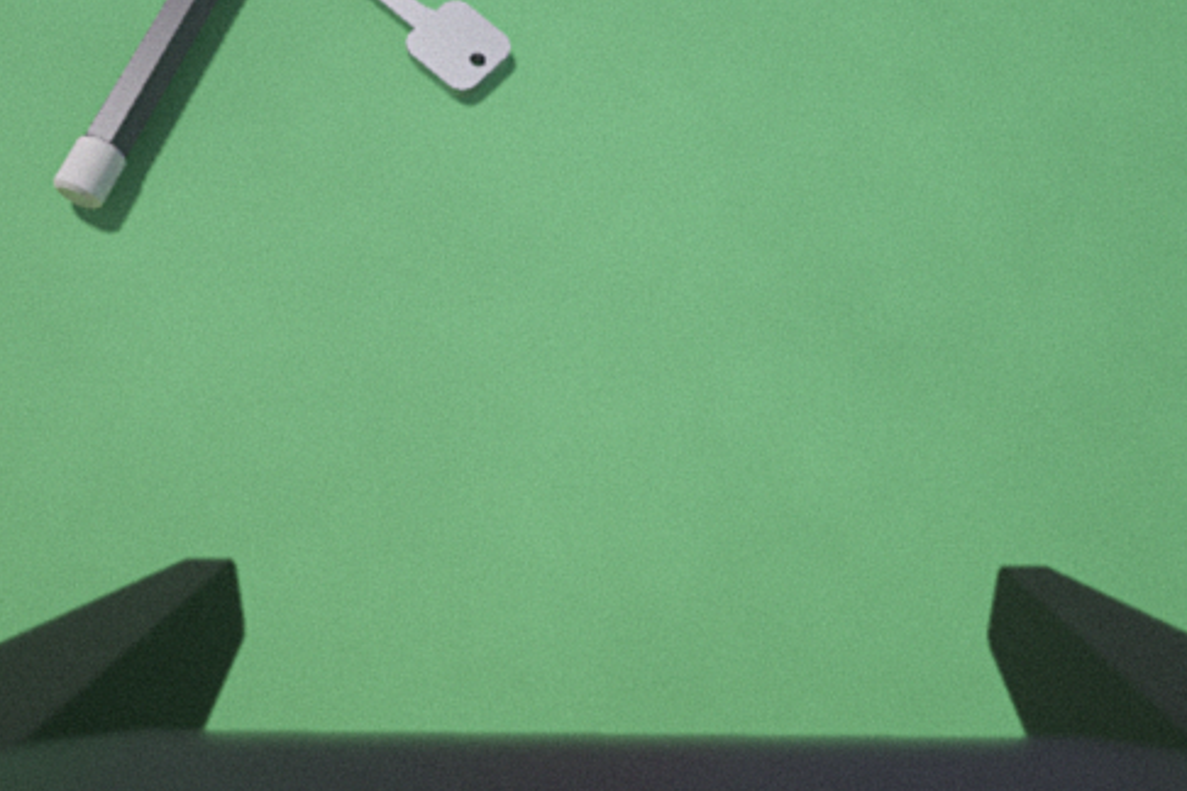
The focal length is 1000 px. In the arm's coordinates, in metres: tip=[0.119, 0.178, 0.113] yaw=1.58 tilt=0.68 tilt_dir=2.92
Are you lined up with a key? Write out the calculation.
Key: at (431, 30)
Spot straight below the gripper: (532, 644)
Gap right in the picture ≈ -0.028 m
Gap up in the picture ≈ 0.137 m
Picture right, in the arm's axes = (cos(yaw), sin(yaw)) = (cos(1.58), sin(1.58)) = (-0.009, 1.000)
Picture up, in the arm's axes = (-sin(yaw), cos(yaw)) = (-1.000, -0.009)
Move = gap right × picture right + gap up × picture up = -0.028 × (-0.009, 1.000) + 0.137 × (-1.000, -0.009) = (-0.137, -0.029) m
New position = tip + move = (0.119, 0.178) + (-0.137, -0.029) = (-0.018, 0.149) m
Distance to move = √((-0.137)² + (-0.029)²) = 0.140 m
Lined up (within 0.02 m)? 0.140 ≥ 0.02, so no
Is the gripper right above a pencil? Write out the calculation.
Pencil: at (147, 72)
Spot straight below the gripper: (532, 644)
Gap right in the picture ≈ -0.084 m
Gap up in the picture ≈ 0.115 m
Picture right, in the arm's axes = (cos(yaw), sin(yaw)) = (cos(1.58), sin(1.58)) = (-0.009, 1.000)
Picture up, in the arm's axes = (-sin(yaw), cos(yaw)) = (-1.000, -0.009)
Move = gap right × picture right + gap up × picture up = -0.084 × (-0.009, 1.000) + 0.115 × (-1.000, -0.009) = (-0.114, -0.085) m
New position = tip + move = (0.119, 0.178) + (-0.114, -0.085) = (0.005, 0.093) m
Distance to move = √((-0.114)² + (-0.085)²) = 0.142 m
Lined up (within 0.02 m)? 0.142 ≥ 0.02, so no
